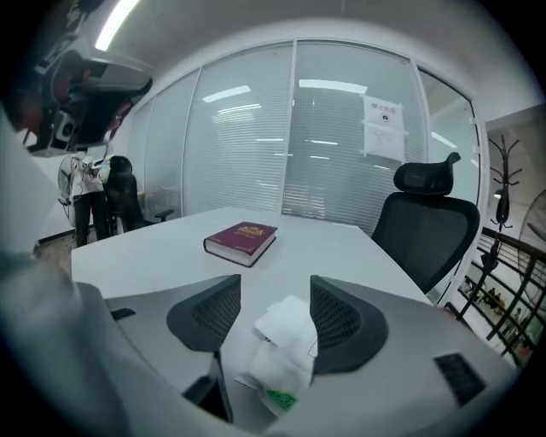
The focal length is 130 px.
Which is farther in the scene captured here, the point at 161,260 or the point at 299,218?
the point at 299,218

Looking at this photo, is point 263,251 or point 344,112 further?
point 344,112

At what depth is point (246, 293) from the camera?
227 mm

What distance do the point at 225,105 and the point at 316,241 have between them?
4.243 feet

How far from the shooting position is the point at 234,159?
0.974m

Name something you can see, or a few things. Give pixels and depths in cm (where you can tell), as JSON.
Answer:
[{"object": "dark red book", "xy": [241, 241], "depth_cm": 35.3}, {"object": "black office chair", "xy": [430, 223]}, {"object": "pack", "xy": [279, 350]}]

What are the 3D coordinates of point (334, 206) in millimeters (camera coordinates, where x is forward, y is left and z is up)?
(831, -416, 54)

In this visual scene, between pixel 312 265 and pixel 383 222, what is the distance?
497mm

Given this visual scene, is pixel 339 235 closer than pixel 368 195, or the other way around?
pixel 339 235

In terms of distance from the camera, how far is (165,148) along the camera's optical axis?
1.214m

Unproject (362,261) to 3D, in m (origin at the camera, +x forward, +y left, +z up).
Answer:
(0.359, -0.287, -0.152)

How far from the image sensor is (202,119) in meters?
0.986

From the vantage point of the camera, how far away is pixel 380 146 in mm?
652

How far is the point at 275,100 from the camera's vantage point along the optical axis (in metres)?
0.785

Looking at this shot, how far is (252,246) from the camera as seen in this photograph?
331 mm

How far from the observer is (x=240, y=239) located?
36.6 cm

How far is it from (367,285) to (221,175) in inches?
45.40

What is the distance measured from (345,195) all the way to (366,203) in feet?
0.522
